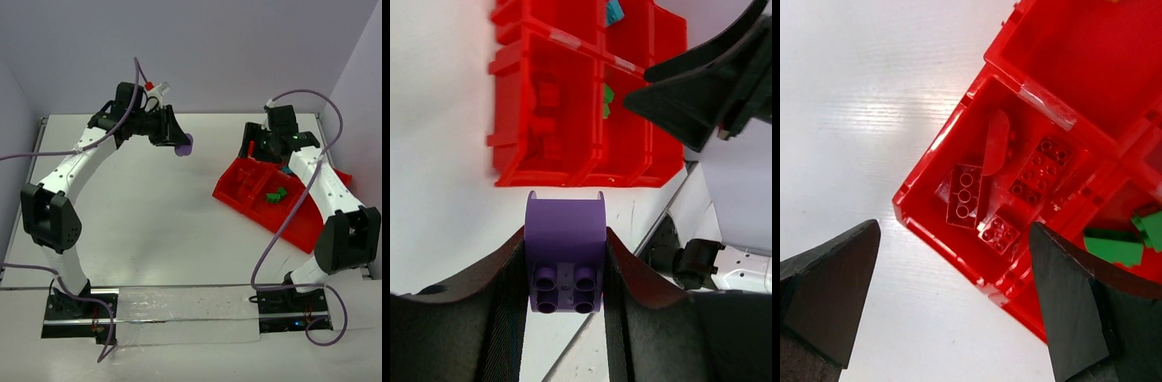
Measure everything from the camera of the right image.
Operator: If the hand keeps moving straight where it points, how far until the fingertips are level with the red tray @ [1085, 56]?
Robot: The approach-axis offset between the TCP and the red tray @ [1085, 56] is 18.3 centimetres.
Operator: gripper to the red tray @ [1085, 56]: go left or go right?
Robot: In this image, the red tray @ [1085, 56] sits on the gripper's right.
